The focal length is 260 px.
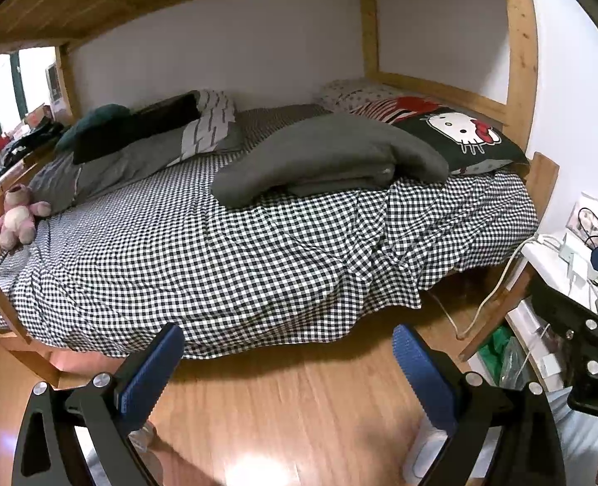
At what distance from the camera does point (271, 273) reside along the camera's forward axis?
49.8cm

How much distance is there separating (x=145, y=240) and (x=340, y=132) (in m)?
0.509

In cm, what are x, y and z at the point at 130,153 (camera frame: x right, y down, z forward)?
(-63.8, -35.5, 78.2)

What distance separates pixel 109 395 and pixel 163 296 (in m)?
0.462

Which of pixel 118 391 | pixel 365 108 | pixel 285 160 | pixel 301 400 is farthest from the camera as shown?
pixel 365 108

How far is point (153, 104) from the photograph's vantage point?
1.169 meters

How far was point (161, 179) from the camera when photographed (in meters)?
0.772

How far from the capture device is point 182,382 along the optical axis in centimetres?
72.6

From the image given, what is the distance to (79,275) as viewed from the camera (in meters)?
0.444

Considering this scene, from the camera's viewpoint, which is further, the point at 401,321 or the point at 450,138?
the point at 401,321

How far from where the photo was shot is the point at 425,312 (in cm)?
89.2

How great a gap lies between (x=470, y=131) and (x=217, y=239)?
0.781 meters

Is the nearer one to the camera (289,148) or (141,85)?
(289,148)

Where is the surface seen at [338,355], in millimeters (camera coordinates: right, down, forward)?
(138, 378, 799)

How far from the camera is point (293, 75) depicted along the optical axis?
1.398 meters

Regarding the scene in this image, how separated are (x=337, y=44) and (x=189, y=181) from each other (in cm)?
140.5

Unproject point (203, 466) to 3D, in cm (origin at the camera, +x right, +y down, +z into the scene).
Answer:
(-27.8, 66.3, 49.9)

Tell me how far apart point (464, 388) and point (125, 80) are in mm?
1906

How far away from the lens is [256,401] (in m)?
0.684

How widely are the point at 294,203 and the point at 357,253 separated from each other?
0.593 feet

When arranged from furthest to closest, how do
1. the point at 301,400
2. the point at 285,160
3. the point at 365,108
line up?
1. the point at 365,108
2. the point at 301,400
3. the point at 285,160

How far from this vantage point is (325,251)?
1.679ft

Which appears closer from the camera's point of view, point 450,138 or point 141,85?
point 450,138
